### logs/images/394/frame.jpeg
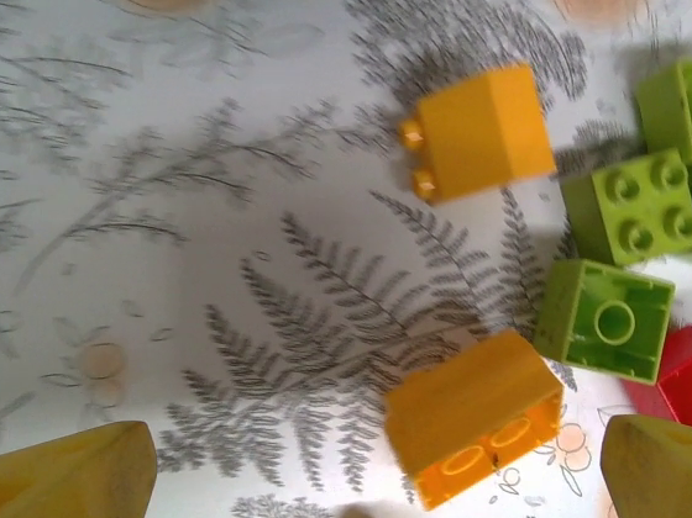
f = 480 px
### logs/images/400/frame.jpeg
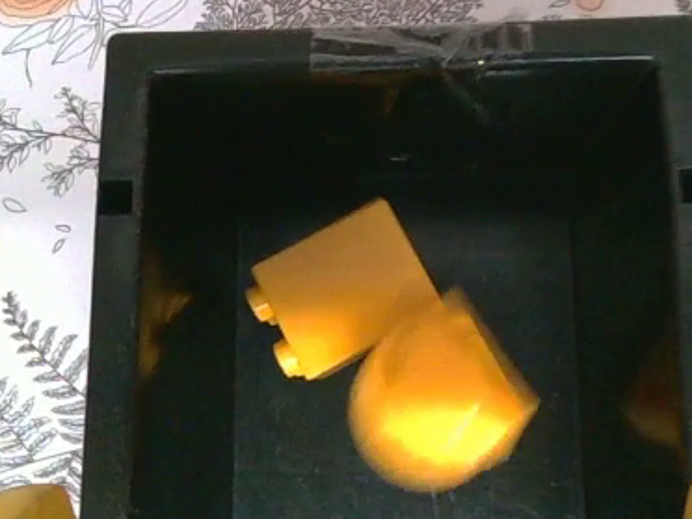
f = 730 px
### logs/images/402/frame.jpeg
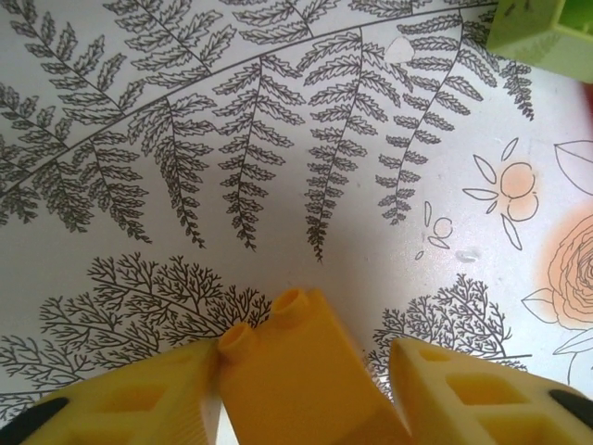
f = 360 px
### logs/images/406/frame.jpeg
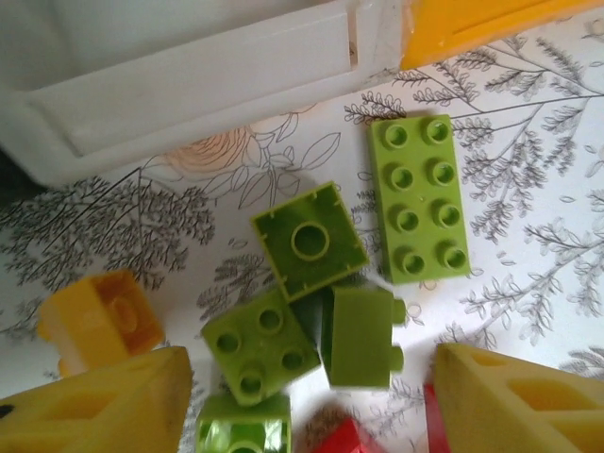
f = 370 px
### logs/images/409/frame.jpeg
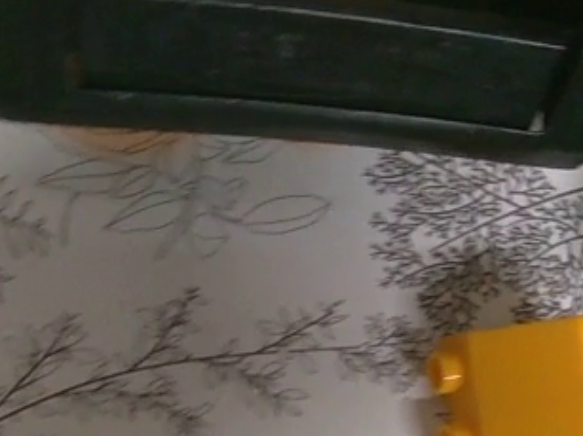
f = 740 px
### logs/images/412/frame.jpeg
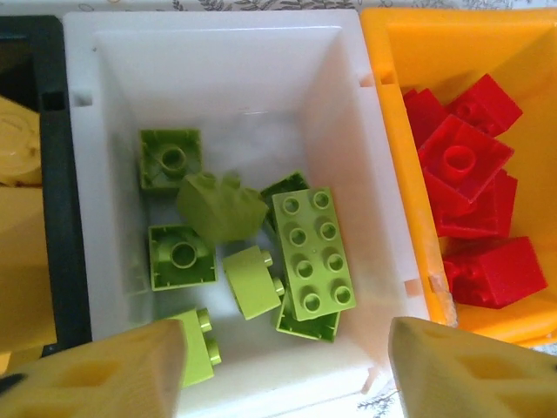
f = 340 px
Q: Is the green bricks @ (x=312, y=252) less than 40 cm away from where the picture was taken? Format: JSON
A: {"value": true}
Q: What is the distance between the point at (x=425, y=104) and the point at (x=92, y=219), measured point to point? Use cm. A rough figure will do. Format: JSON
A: {"value_cm": 19}
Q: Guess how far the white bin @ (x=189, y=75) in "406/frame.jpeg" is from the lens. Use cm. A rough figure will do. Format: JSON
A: {"value_cm": 11}
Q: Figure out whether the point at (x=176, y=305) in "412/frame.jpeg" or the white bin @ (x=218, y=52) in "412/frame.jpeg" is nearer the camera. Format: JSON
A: {"value": "white bin @ (x=218, y=52) in \"412/frame.jpeg\""}
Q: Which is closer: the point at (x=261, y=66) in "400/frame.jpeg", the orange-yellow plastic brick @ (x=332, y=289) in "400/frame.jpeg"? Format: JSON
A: {"value": "point at (x=261, y=66) in \"400/frame.jpeg\""}
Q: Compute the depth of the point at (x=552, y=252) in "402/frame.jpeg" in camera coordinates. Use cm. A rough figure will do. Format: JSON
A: {"value_cm": 11}
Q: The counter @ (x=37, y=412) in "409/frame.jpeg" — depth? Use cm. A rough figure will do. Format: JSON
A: {"value_cm": 15}
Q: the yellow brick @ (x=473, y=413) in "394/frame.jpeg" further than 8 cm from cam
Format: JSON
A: {"value": true}
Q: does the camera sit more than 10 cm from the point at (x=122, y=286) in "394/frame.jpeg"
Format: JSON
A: {"value": true}
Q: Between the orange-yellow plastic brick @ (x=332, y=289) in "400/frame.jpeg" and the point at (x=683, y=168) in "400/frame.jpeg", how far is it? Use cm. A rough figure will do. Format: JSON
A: {"value_cm": 9}
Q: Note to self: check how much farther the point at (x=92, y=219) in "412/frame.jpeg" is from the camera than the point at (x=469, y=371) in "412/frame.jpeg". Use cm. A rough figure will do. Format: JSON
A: {"value_cm": 5}
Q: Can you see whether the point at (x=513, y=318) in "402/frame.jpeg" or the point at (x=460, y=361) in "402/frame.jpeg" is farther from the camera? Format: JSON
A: {"value": "point at (x=513, y=318) in \"402/frame.jpeg\""}
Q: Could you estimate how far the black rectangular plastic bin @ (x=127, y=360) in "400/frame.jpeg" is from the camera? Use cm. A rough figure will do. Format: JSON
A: {"value_cm": 14}
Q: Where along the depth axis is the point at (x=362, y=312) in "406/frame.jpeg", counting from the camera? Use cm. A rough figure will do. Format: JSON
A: {"value_cm": 12}
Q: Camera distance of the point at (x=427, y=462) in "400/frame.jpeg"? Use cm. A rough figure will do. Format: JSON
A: {"value_cm": 16}
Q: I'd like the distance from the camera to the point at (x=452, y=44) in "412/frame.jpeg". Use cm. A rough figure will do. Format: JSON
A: {"value_cm": 17}
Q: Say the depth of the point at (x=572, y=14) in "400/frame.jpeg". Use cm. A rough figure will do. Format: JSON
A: {"value_cm": 22}
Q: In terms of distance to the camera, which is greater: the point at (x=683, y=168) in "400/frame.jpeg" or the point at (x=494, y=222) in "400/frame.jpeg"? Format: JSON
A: {"value": "point at (x=494, y=222) in \"400/frame.jpeg\""}
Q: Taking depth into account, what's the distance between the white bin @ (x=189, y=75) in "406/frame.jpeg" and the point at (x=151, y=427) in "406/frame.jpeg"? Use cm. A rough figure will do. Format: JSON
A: {"value_cm": 9}
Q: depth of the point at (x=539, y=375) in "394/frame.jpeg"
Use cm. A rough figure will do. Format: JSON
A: {"value_cm": 13}
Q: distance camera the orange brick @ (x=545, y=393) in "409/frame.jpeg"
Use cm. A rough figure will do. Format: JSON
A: {"value_cm": 15}
